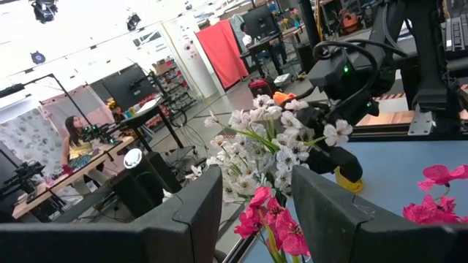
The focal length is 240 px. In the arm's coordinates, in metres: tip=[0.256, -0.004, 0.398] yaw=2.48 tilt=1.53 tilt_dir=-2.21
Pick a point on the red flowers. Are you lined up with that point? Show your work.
Red flowers: pixel (274, 220)
Where the gripper would land if lowered vertically: below the picture
Gap right in the picture ≈ -0.014 m
Gap up in the picture ≈ 0.074 m
Picture right, in the arm's axes = (cos(yaw), sin(yaw)) = (cos(2.48), sin(2.48)) = (-0.789, 0.614)
Picture up, in the arm's axes = (-sin(yaw), cos(yaw)) = (-0.614, -0.789)
Move = gap right × picture right + gap up × picture up = -0.014 × (-0.789, 0.614) + 0.074 × (-0.614, -0.789) = (-0.034, -0.067) m
New position = tip + move = (0.256, -0.004) + (-0.034, -0.067) = (0.222, -0.071) m
Length of the move = √((-0.034)² + (-0.067)²) = 0.075 m
Lined up (within 0.02 m)? 0.075 ≥ 0.02, so no
